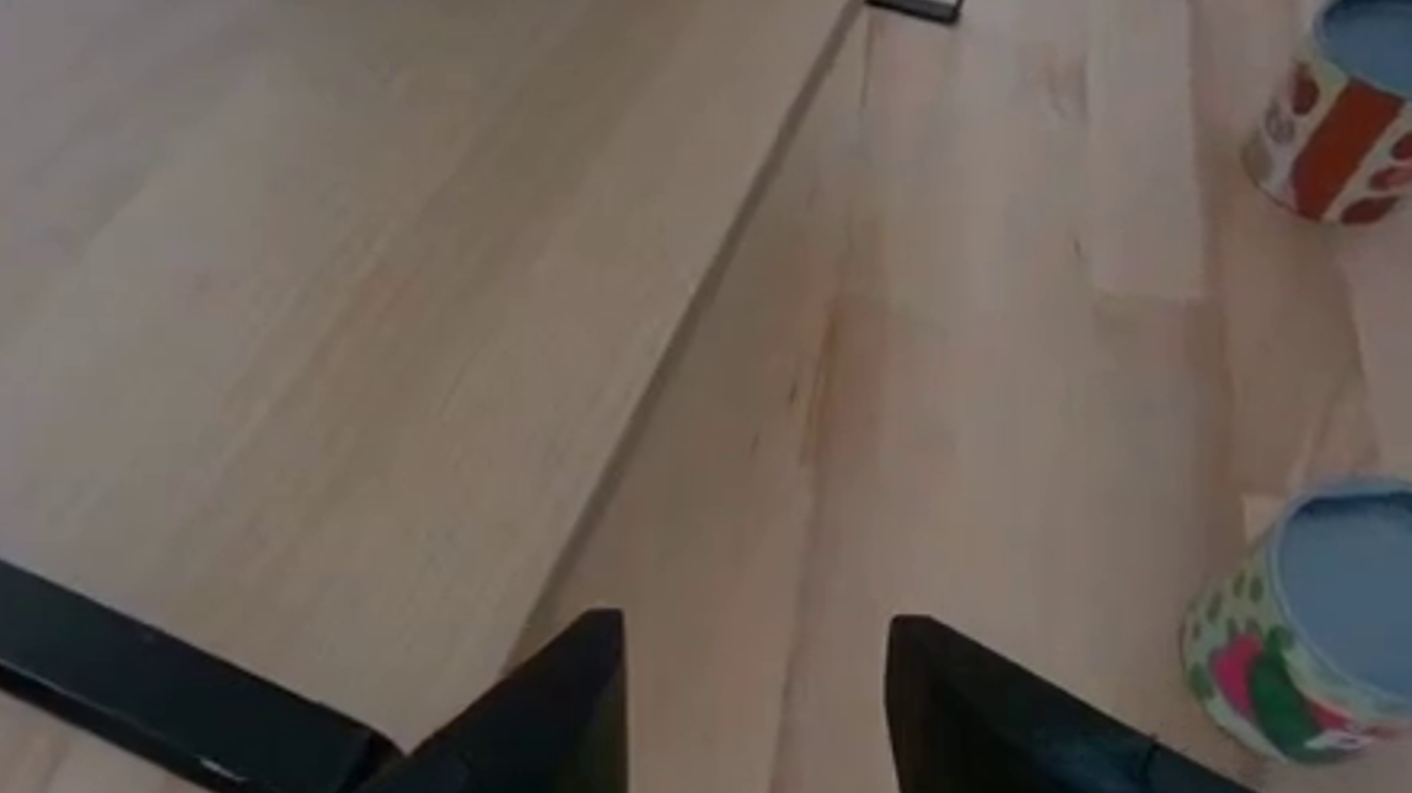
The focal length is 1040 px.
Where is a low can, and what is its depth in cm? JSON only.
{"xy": [1394, 81], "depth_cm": 34.9}
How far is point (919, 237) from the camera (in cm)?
38.9
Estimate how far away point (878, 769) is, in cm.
29.5
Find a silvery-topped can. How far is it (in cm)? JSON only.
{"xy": [1359, 638], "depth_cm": 25.7}
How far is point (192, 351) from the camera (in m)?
0.19
